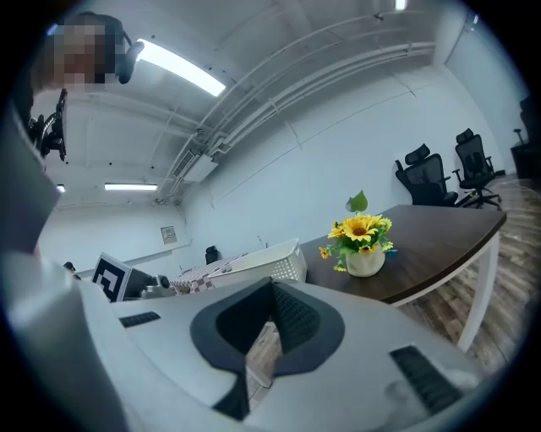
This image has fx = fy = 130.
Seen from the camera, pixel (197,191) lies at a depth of 349.9 centimetres.
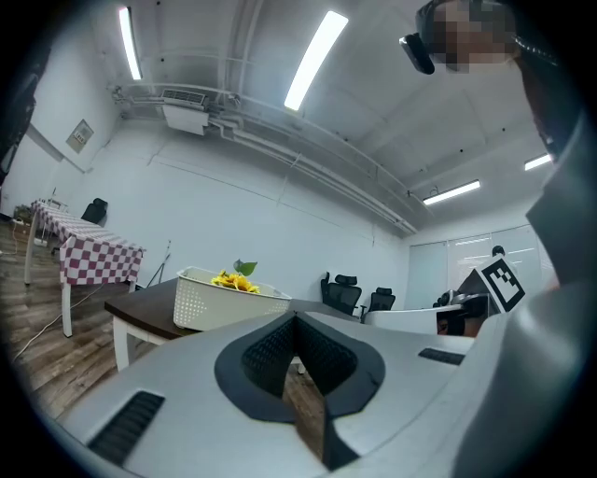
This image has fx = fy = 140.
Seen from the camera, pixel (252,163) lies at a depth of 233.0 centimetres.
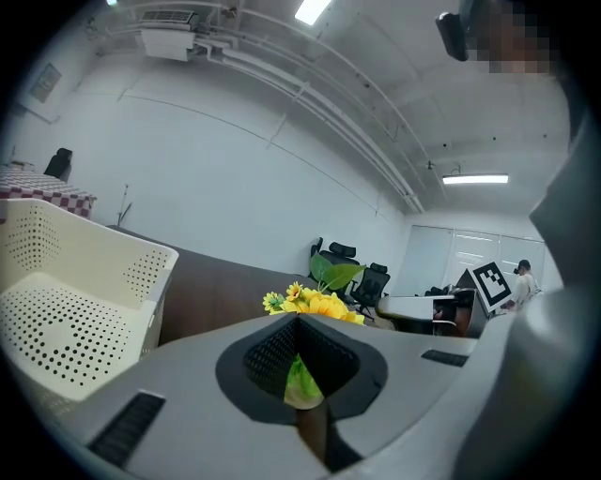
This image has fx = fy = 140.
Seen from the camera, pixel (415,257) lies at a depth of 279.4 centimetres.
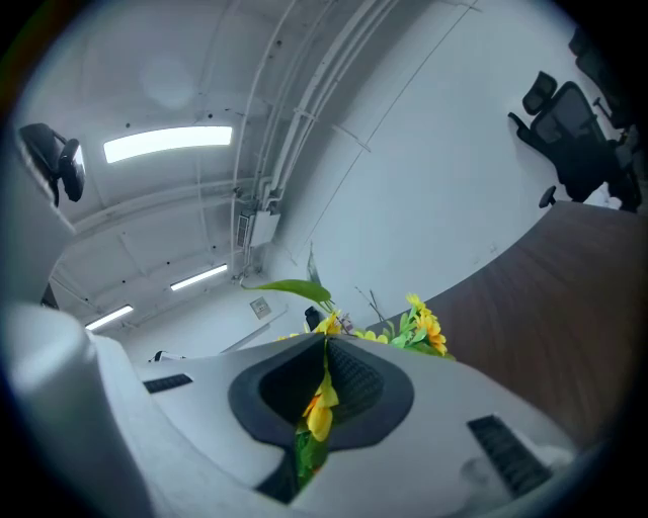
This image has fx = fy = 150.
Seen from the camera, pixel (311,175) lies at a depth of 221.2 centimetres.
